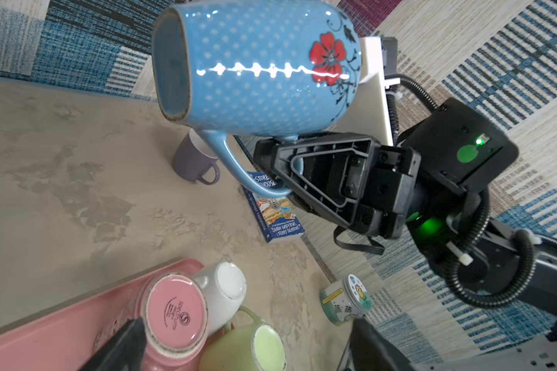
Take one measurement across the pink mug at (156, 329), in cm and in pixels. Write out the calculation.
Real span: about 7.9 cm
Edge pixels: (129, 299), (186, 363)
Apparent span = sqrt((186 - 129)^2 + (363 - 299)^2) = 86 px
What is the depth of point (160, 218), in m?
0.479
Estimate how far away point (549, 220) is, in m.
0.518
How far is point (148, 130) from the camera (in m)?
0.617
